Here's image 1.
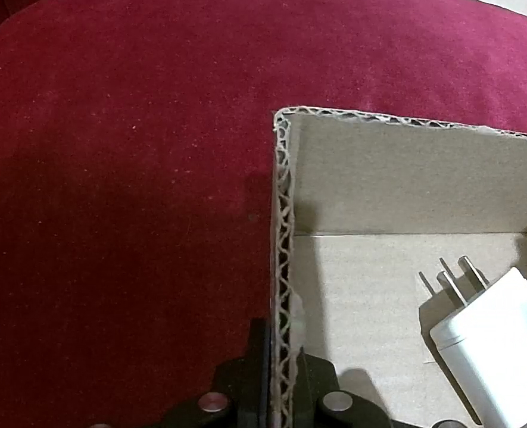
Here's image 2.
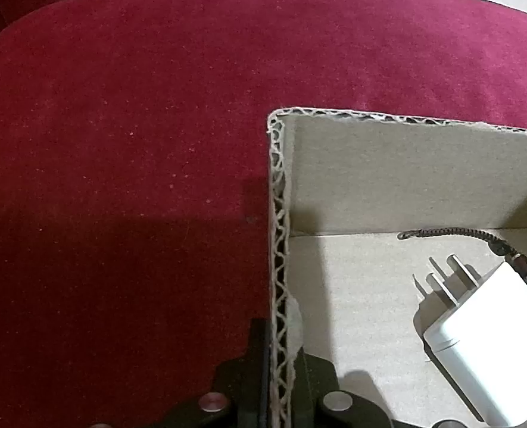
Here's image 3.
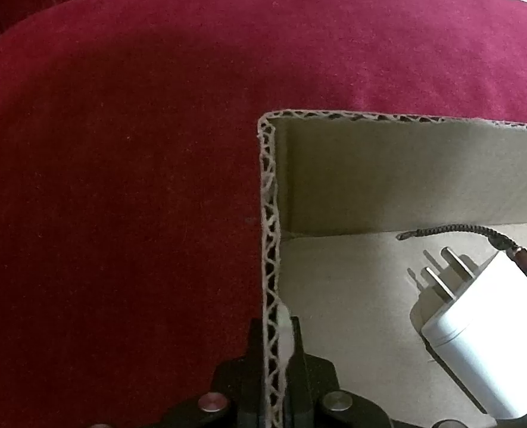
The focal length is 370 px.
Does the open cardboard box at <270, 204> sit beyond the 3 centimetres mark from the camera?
yes
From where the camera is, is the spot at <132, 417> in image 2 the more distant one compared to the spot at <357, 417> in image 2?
yes
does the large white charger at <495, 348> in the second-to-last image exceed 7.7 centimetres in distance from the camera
yes
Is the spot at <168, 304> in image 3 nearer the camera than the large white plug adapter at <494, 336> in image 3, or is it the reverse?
the large white plug adapter at <494, 336> in image 3
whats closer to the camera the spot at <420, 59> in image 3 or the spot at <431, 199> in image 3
the spot at <431, 199> in image 3
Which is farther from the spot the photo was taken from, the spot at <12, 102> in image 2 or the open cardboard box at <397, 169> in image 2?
the spot at <12, 102> in image 2
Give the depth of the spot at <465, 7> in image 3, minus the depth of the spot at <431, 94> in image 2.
5.2 centimetres
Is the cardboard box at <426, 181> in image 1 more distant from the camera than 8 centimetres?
yes
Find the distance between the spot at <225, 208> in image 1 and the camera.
15.5 centimetres
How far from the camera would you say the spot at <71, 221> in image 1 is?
15.2 centimetres
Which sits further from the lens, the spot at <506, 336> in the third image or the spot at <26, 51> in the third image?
the spot at <26, 51> in the third image
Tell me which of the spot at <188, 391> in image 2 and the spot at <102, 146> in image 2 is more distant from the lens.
the spot at <102, 146> in image 2
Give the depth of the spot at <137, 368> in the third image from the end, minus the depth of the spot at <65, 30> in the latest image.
-13.3 centimetres
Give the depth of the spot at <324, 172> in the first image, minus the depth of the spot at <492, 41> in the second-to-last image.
-12.1 centimetres
